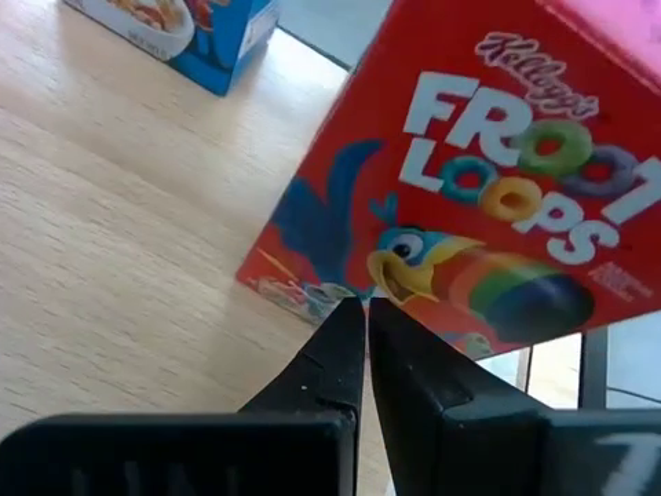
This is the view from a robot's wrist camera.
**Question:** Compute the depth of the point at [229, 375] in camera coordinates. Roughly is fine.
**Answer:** 5 in

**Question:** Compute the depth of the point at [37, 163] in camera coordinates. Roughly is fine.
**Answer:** 6 in

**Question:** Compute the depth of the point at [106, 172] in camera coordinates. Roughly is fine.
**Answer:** 6 in

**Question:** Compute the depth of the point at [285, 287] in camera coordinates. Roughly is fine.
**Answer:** 5 in

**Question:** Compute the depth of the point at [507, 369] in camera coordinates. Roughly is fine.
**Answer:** 7 in

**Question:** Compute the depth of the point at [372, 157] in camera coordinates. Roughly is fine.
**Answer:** 3 in

